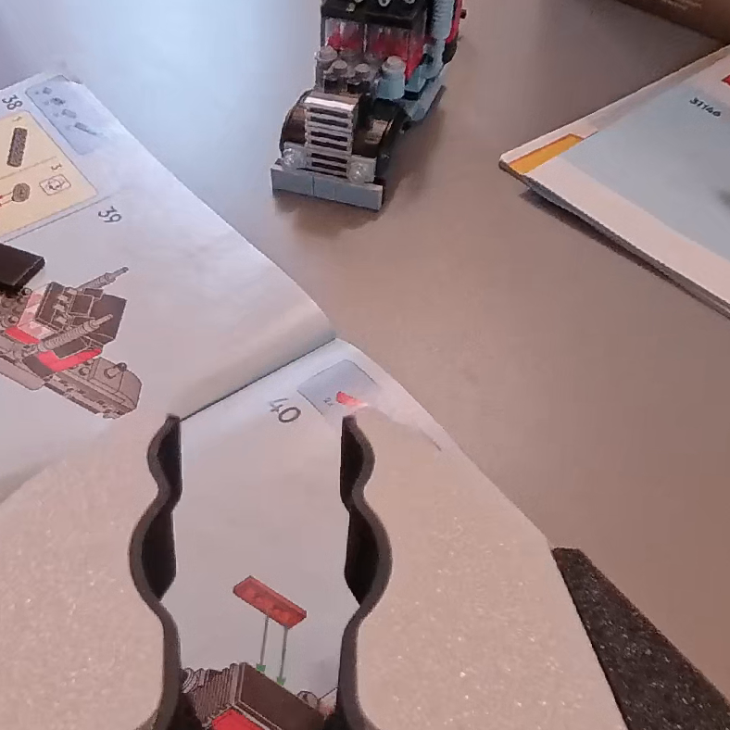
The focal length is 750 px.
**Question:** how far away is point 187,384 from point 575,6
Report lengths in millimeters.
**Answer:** 262 millimeters.

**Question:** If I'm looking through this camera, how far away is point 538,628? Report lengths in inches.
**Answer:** 3.3 inches.

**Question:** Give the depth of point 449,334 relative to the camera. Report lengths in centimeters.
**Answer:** 22.7 centimeters.

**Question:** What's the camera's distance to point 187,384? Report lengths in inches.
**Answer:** 8.2 inches.

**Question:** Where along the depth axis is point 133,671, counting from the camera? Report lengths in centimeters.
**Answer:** 7.1 centimeters.

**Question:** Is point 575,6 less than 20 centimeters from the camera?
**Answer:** No.

